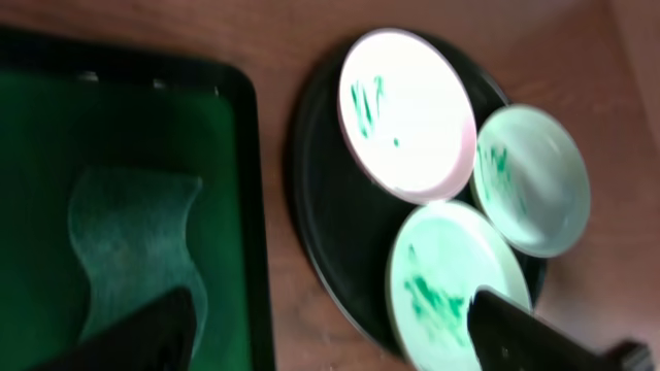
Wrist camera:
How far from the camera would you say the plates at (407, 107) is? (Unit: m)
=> around 0.371 m
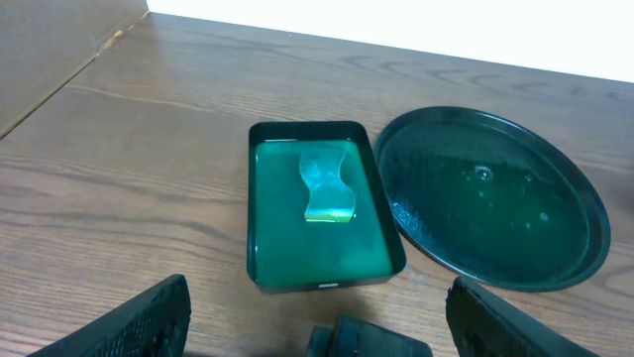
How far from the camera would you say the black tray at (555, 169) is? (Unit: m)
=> around 0.549 m
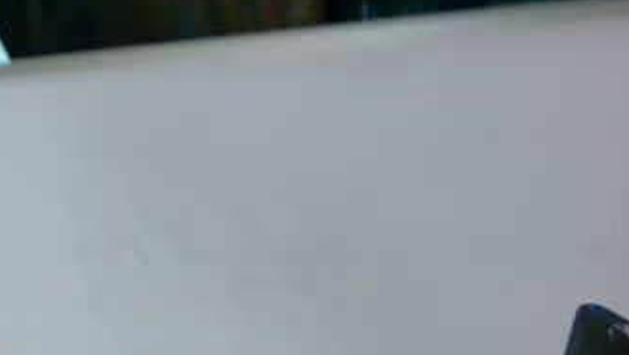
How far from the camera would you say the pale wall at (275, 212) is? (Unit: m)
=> around 0.648 m
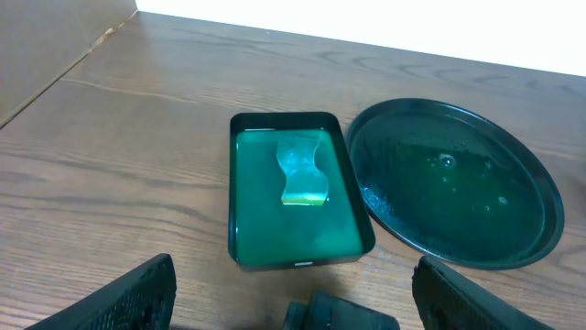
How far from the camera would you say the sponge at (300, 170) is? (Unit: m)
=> around 0.458 m
